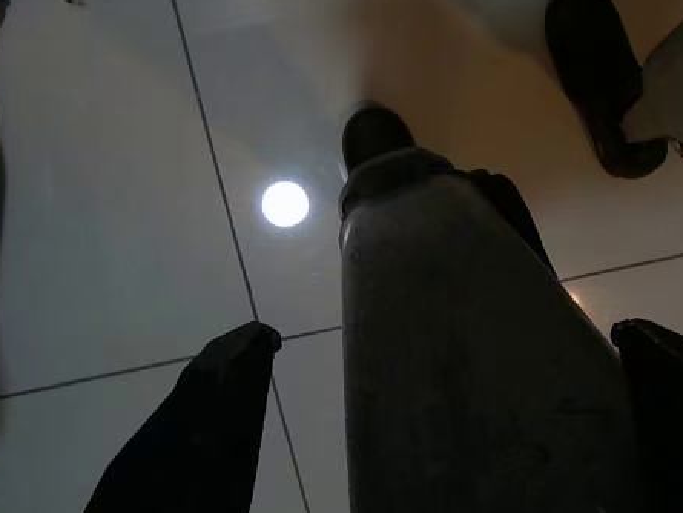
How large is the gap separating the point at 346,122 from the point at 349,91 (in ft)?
0.10

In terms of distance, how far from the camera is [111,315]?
65.4 centimetres

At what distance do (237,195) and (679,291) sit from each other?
0.48 metres

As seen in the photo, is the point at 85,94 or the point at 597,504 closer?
the point at 597,504

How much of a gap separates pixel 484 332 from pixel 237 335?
51 mm

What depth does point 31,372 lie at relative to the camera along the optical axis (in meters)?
0.67

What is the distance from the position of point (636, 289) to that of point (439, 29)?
0.34 meters

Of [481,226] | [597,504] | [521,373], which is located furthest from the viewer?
[481,226]

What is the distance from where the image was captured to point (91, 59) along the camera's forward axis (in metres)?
0.58

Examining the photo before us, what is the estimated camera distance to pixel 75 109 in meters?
0.60

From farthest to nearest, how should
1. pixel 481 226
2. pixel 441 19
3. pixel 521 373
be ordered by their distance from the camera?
pixel 441 19 > pixel 481 226 > pixel 521 373

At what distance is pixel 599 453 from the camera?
0.09 m

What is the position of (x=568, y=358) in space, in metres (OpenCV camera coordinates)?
(0.042, 0.019, 0.112)

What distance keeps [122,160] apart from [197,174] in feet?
0.23

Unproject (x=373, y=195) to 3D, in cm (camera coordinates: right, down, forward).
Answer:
(1.3, -2.5, 25.2)

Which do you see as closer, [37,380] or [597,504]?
[597,504]

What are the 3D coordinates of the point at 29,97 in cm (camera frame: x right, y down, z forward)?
(-28.1, -14.5, 59.1)

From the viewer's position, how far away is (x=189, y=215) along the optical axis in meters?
0.63

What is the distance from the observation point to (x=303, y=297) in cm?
65.6

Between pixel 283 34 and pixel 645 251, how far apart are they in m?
0.43

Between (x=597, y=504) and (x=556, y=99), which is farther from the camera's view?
(x=556, y=99)

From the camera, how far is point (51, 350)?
662 mm

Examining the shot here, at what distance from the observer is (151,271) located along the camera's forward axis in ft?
2.11
